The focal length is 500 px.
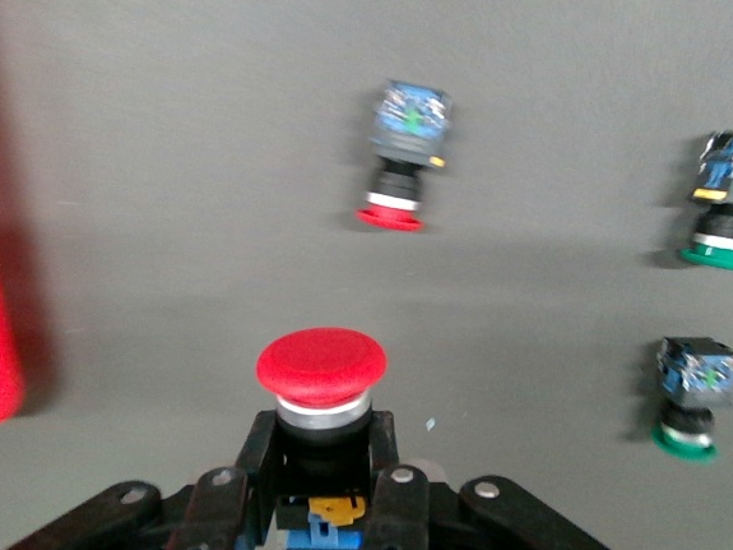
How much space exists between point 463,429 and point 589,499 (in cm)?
11.8

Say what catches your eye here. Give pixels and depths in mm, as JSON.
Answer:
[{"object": "red-capped button", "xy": [323, 386], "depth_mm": 130}]

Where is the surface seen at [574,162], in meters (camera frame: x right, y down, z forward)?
(0.124, -0.067, 0.295)

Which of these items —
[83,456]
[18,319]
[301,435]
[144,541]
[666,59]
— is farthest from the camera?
[83,456]

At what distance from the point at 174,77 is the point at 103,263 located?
124 millimetres

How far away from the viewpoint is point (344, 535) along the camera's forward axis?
14.3 centimetres

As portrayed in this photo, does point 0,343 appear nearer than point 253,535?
No

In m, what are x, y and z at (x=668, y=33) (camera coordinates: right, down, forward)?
(0.167, -0.133, 0.274)

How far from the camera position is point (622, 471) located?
36.5 cm

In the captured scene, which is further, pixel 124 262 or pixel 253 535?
pixel 124 262

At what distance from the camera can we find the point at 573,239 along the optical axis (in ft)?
1.016

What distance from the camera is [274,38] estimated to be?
27.1 centimetres

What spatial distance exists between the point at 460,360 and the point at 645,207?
0.490 feet

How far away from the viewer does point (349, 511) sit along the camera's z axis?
138 millimetres

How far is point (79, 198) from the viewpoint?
29.5 cm

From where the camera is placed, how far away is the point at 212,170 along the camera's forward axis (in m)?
0.292

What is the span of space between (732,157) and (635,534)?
0.941 feet

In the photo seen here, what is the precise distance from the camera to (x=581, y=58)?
10.90 inches
